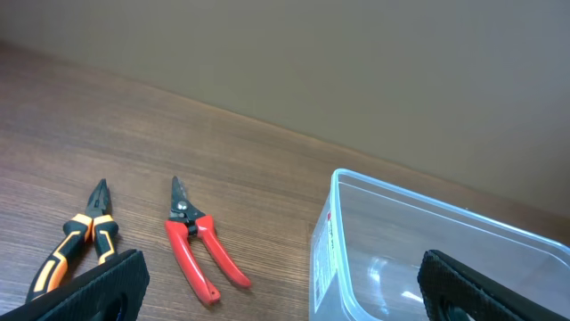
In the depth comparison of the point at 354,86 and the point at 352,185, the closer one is the point at 352,185.
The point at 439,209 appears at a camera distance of 13.2 in.
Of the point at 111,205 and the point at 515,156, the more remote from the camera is the point at 515,156.
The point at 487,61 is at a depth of 21.6 in.
